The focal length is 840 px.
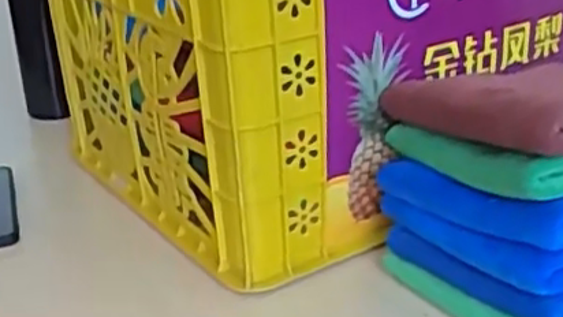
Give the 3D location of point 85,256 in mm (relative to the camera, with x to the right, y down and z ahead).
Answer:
(-178, 89, 773)

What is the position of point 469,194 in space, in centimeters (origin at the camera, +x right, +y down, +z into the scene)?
(13.5, 2.6, 59.5)

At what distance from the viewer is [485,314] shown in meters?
0.589

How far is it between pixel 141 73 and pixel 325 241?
0.219 metres

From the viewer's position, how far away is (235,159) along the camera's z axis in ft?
2.116

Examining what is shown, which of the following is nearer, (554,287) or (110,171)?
(554,287)

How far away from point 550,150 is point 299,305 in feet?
0.794

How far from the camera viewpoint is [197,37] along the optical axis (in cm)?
62.3

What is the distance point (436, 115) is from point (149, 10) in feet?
0.822

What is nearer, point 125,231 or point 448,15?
point 448,15

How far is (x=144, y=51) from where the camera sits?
0.720m

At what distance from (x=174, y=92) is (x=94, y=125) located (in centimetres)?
24.1

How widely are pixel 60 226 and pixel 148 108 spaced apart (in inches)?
6.24

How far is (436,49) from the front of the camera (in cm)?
70.5

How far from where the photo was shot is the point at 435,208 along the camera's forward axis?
2.057 feet

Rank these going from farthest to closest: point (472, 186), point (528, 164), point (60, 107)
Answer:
point (60, 107) → point (472, 186) → point (528, 164)

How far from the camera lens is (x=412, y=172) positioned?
65.5 cm

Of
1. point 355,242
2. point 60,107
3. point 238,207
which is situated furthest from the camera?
point 60,107

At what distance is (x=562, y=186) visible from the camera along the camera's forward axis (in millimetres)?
536

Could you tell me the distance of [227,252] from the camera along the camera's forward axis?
0.683m

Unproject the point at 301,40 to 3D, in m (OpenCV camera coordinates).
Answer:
(0.015, -0.089, 0.627)

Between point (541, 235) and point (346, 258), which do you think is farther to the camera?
point (346, 258)

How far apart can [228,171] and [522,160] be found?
226mm
